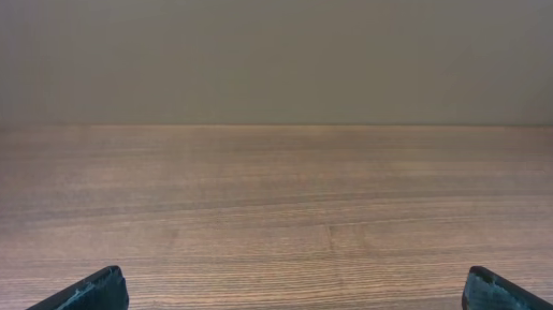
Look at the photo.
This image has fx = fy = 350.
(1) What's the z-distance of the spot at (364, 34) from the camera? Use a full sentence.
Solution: Relative to the camera, the spot at (364, 34) sits at a depth of 551 mm.
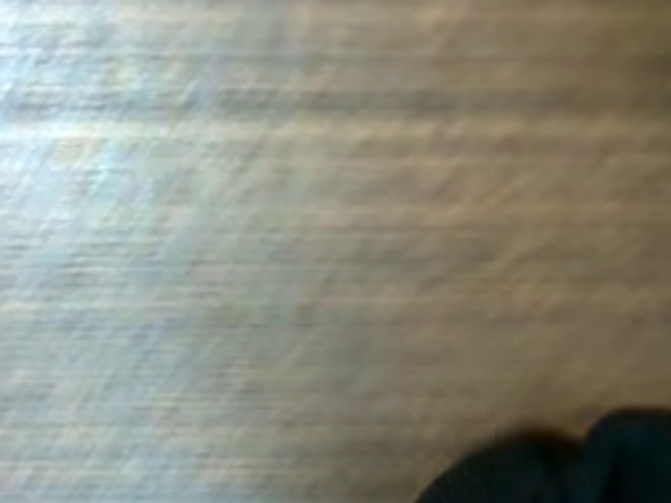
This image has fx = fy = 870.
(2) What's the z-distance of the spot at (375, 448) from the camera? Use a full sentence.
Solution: Relative to the camera, the spot at (375, 448) sits at a depth of 96 mm.
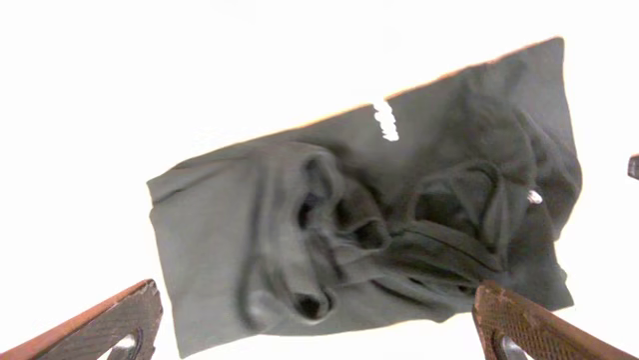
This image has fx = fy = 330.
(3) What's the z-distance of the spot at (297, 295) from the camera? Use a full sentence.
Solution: Relative to the camera, the spot at (297, 295) sits at a depth of 274 mm.
